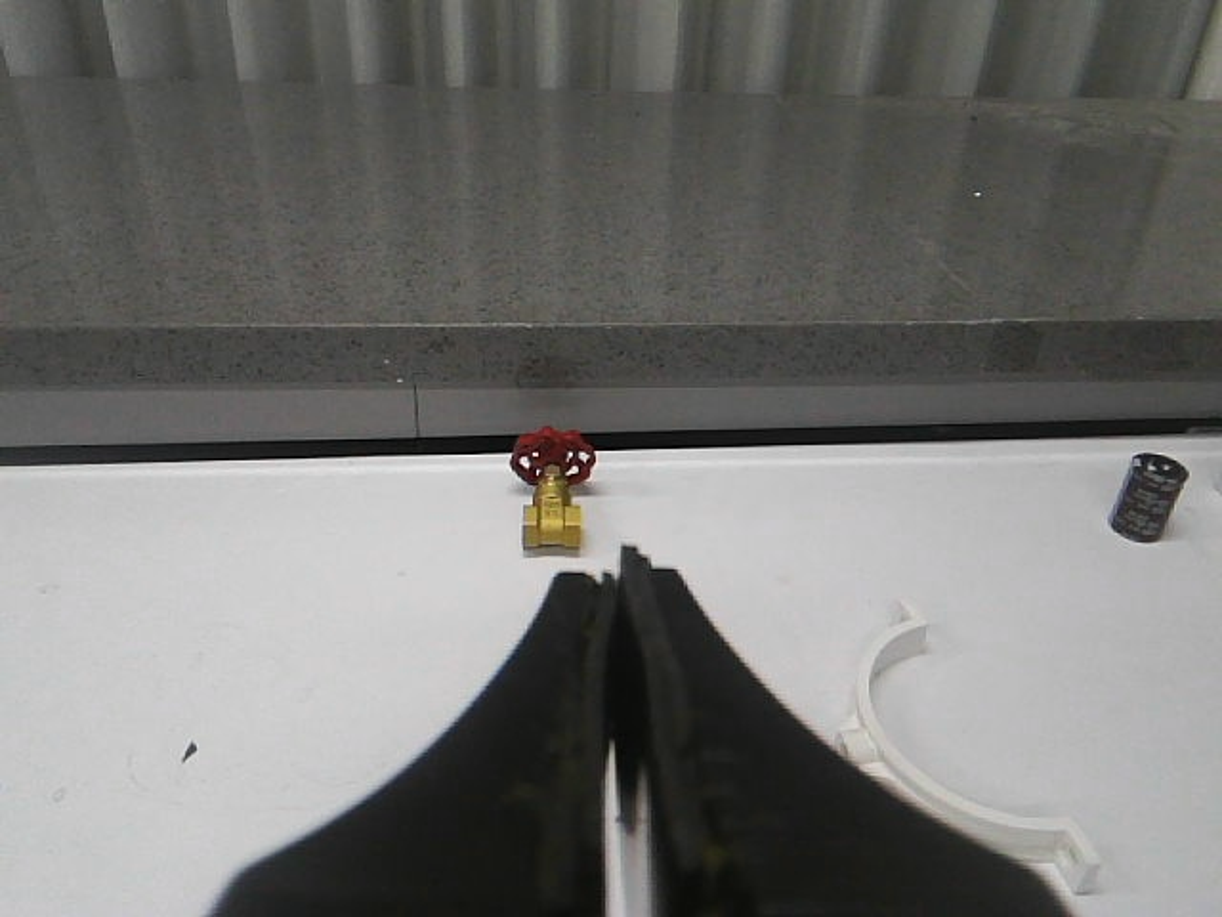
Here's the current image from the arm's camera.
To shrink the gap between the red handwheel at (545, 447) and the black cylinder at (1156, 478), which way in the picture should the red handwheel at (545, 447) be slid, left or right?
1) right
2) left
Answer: 1)
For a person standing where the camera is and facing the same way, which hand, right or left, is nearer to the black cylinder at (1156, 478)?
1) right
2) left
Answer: 1)
